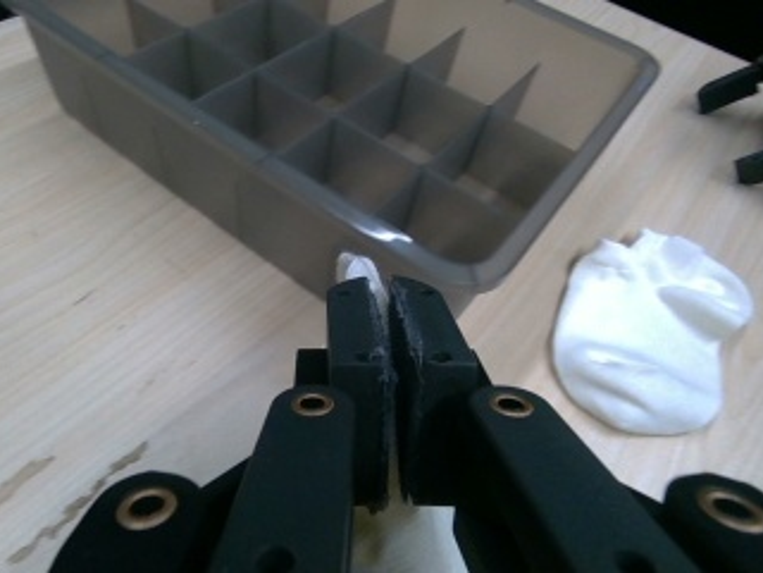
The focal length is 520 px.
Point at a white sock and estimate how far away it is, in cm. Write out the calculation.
Position in the image: (654, 304)
Edge pixels: (564, 304), (717, 356)
Apparent size = √((717 − 564)² + (356 − 304)²) = 162 px
Real size ≈ 8.6 cm
Distance = focal length × real size / apparent size = 520 × 8.6 / 162 = 27.6 cm
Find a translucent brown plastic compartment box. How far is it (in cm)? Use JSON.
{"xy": [318, 122], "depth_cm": 29.0}
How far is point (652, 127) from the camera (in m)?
0.404
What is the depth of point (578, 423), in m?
0.246
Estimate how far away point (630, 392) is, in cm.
24.3
